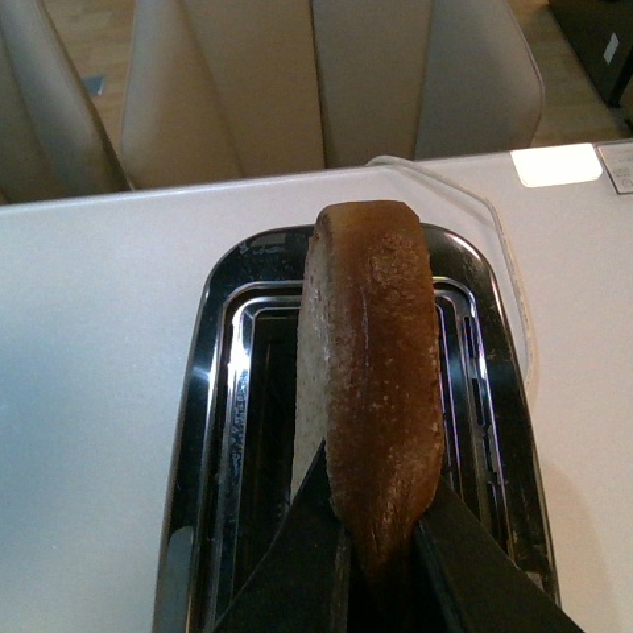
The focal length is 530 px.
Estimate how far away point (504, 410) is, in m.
0.224
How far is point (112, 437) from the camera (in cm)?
43.2
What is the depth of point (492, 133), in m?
0.622
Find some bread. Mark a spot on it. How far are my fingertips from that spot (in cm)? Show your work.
Where the fingertips would meet: pixel (364, 440), depth ≈ 10.0 cm
Bread: pixel (368, 375), depth ≈ 7.8 cm
Ahead = object depth - fingertip depth = 7.8 - 10.0 = -2.2 cm
Right of the fingertips ≈ -0.1 cm
Down from the fingertips ≈ -1.5 cm
Total distance = √(ahead² + right² + down²) = √((-2.2)² + (-0.1)² + (-1.5)²) = 2.7 cm
